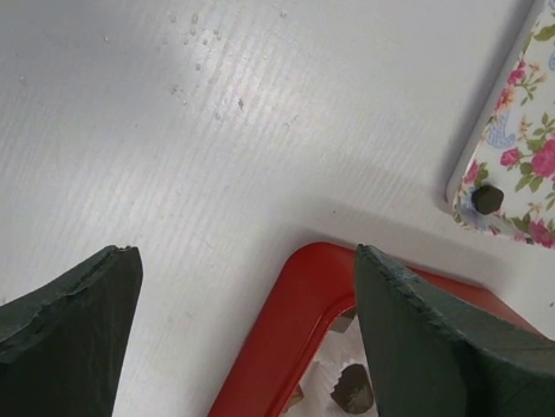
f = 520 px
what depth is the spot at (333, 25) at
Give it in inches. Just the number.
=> 10.4
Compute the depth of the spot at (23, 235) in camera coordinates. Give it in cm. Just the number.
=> 25.9
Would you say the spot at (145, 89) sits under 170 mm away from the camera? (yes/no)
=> no
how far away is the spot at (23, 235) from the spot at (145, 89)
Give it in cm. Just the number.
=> 9.9
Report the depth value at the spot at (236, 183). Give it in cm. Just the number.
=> 28.5
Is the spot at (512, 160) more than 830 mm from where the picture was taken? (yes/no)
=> no
